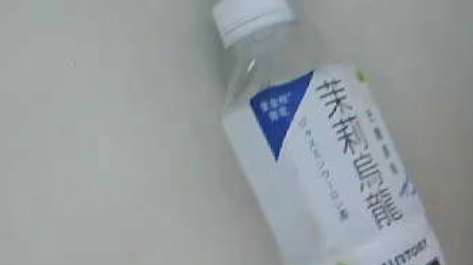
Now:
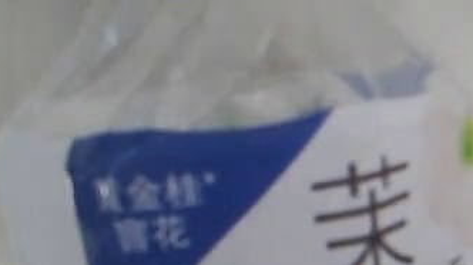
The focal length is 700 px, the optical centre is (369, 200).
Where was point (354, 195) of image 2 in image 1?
[328, 89]
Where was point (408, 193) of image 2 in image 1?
[343, 88]
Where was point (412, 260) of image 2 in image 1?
[352, 107]
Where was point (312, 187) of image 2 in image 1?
[316, 89]
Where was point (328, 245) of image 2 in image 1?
[325, 104]
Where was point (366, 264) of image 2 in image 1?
[338, 108]
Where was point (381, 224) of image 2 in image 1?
[338, 96]
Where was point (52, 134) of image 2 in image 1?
[242, 101]
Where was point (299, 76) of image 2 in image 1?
[303, 64]
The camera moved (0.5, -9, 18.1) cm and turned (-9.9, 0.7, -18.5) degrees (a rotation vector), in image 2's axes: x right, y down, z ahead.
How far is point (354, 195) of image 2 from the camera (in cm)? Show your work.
In image 1: (328, 89)
Lens distortion: small
With the camera's turn undone = (328, 89) rotated by (9.9, -0.7, 18.5) degrees = (377, -47)
Disparity in y = -47 − 195 = -242 px
Pixels from centre = -47 − 200 = -247 px
Depth = (focal length × move down − pixels from centre × move ahead) ÷ disparity = (700 × (-9) − (-247) × 18.1) ÷ (-242) = (-6300 − (-4470.7)) ÷ (-242) = -1829.3 ÷ (-242) = 7.6 cm
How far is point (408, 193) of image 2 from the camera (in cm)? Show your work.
In image 1: (343, 88)
Lens distortion: small
With the camera's turn undone = (343, 88) rotated by (9.9, -0.7, 18.5) degrees = (392, -43)
Disparity in y = -43 − 193 = -236 px
Pixels from centre = -43 − 200 = -243 px
Depth = (focal length × move down − pixels from centre × move ahead) ÷ disparity = (700 × (-9) − (-243) × 18.1) ÷ (-236) = (-6300 − (-4398.3)) ÷ (-236) = -1901.7 ÷ (-236) = 8.1 cm
